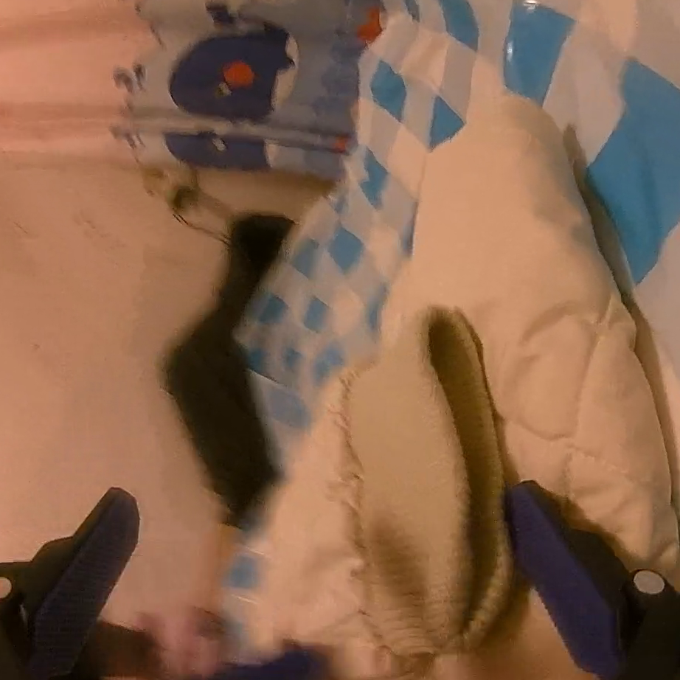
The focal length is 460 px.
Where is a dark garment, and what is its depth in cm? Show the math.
Pixel: (207, 382)
Opposite edges: (214, 491), (232, 227)
Apparent size = √((232 − 214)² + (491 − 227)²) = 265 px
Real size ≈ 52.8 cm
Depth = focal length × real size ÷ apparent size = 460 × 52.8 ÷ 265 = 91.7 cm
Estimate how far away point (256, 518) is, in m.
0.819
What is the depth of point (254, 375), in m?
0.808
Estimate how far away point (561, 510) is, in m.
0.098
